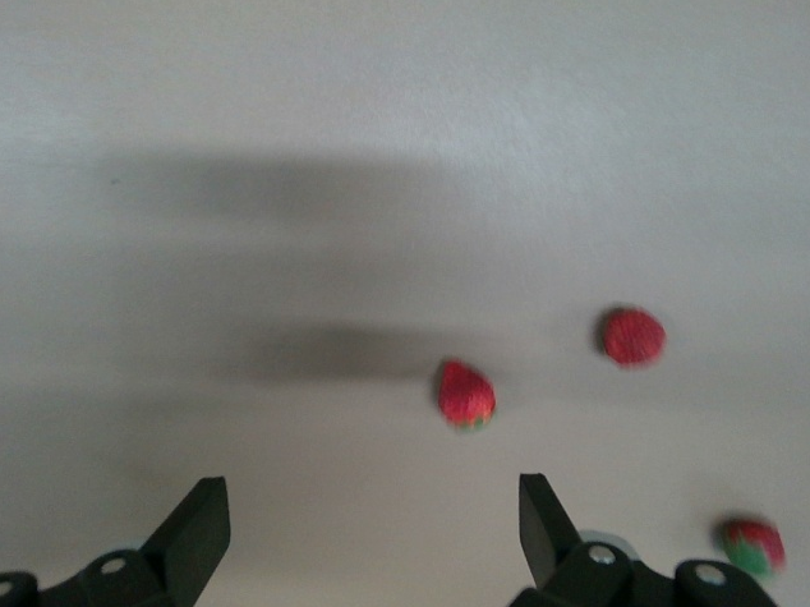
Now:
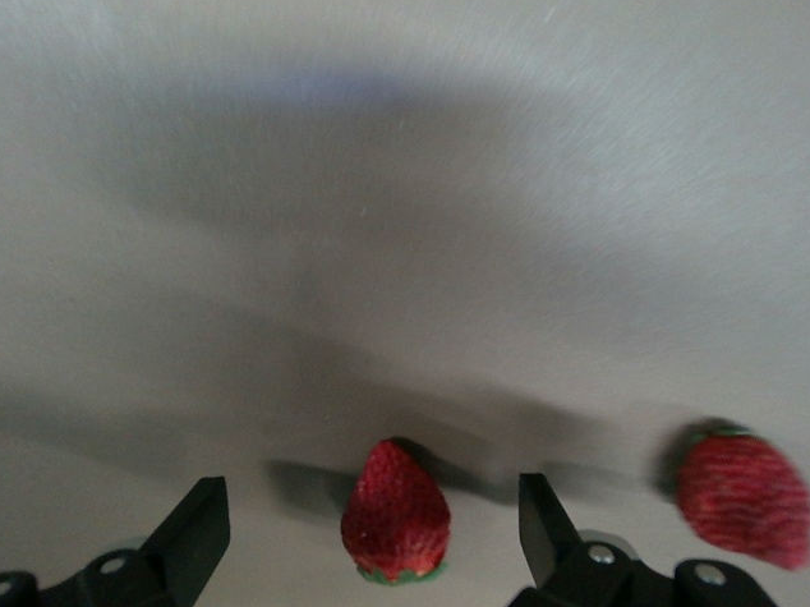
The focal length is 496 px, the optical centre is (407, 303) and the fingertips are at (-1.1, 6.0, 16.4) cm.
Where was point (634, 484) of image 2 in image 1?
[578, 353]
